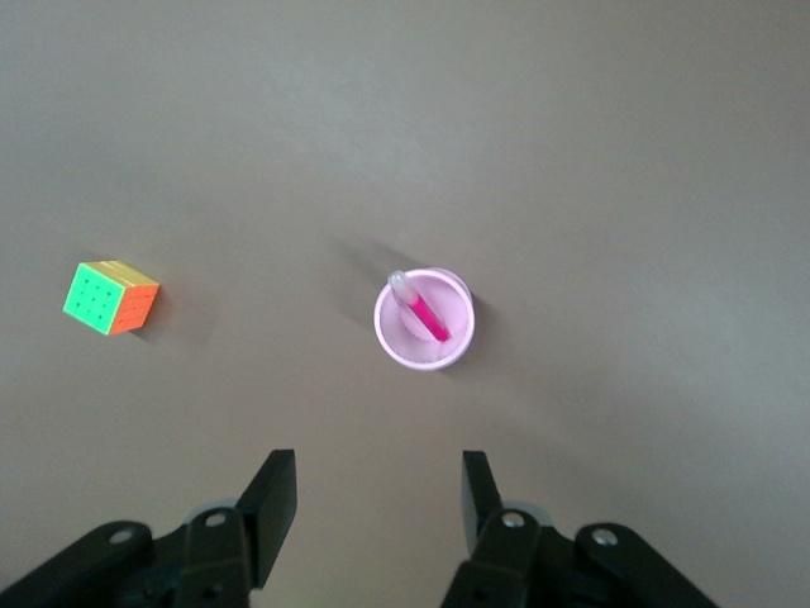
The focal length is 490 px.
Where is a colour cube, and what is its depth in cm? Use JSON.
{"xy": [110, 297], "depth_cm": 52.1}
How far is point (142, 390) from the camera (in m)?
0.60
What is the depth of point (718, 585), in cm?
53.1
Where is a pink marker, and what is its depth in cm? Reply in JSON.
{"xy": [403, 290], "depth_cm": 43.0}
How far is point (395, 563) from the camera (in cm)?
58.2
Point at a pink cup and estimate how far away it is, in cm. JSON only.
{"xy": [403, 336], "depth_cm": 50.0}
